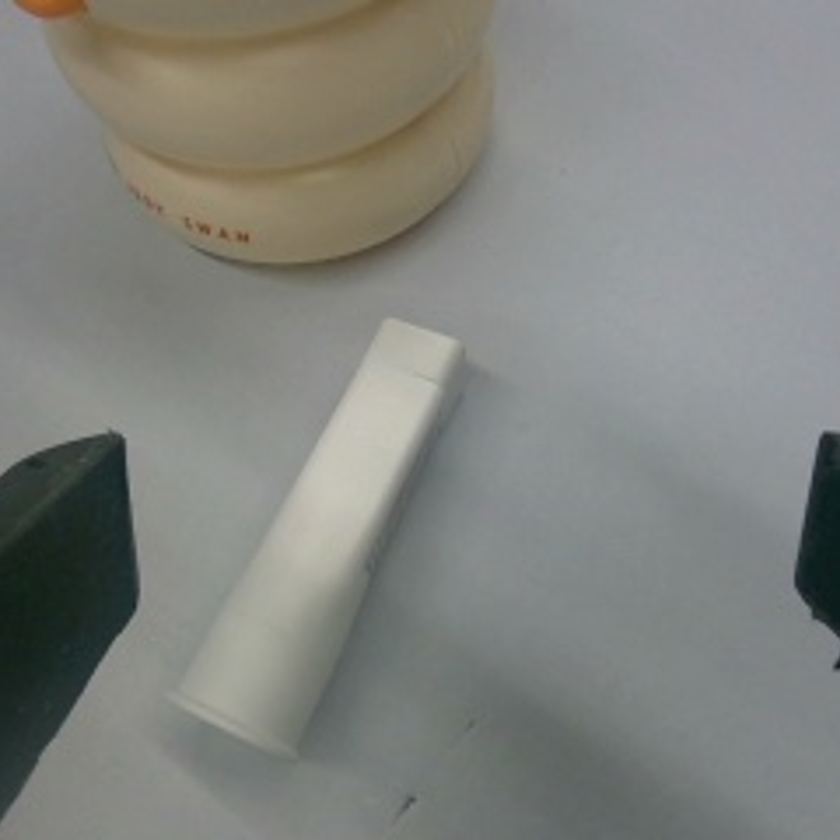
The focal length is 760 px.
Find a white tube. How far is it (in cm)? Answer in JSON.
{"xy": [334, 526], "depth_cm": 14.2}
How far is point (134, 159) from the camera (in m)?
0.175
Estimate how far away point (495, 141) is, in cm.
21.2
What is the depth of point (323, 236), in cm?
17.8
